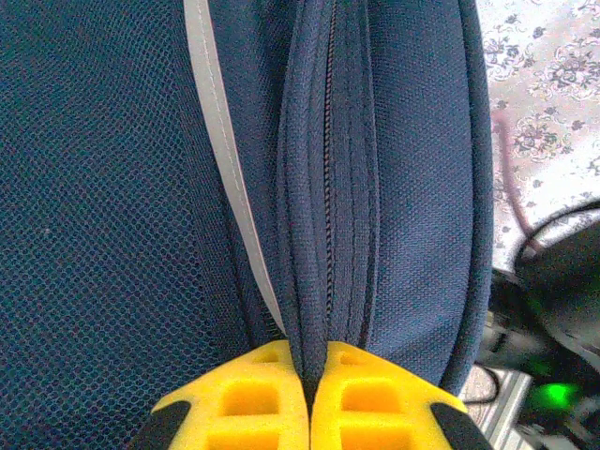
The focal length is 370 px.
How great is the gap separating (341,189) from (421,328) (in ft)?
0.136

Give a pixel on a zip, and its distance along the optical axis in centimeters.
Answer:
(327,158), 8.3 centimeters

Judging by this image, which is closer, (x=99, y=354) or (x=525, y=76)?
(x=99, y=354)

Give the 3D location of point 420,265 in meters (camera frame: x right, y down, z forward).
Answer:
(0.030, 0.010, 0.095)

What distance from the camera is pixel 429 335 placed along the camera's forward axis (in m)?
0.095

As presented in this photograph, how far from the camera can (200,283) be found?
4.14 inches

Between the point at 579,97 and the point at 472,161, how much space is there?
0.432 meters

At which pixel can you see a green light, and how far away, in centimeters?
(555, 393), 19.8 centimeters

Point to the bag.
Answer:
(412,205)

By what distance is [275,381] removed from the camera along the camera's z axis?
0.231ft

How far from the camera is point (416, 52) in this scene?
0.321ft

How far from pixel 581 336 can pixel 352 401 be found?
0.151 m

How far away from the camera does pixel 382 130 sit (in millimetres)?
95

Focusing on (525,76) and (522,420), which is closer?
(522,420)

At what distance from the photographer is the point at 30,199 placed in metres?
0.119

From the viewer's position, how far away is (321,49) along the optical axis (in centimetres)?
8.2

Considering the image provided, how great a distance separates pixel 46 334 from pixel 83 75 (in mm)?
89

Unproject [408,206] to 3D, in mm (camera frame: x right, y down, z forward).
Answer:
(26, -5, 94)

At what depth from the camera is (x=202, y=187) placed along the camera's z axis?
4.24 inches
